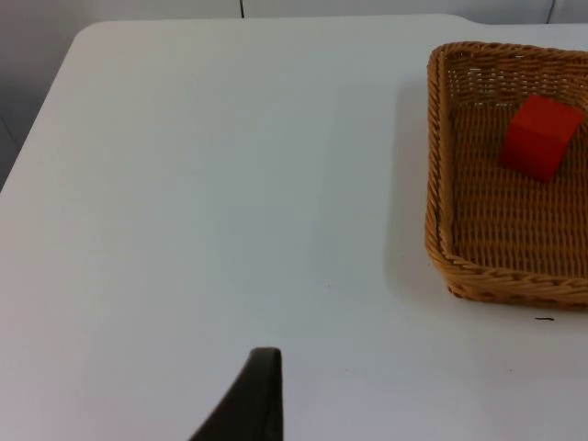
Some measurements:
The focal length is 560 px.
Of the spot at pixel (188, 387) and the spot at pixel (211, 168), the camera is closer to the spot at pixel (188, 387).
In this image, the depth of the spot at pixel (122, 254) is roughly 488 millimeters.
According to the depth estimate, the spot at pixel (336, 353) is 424 millimeters from the camera.
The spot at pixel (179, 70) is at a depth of 657 millimeters.
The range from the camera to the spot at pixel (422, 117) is 593 millimeters.
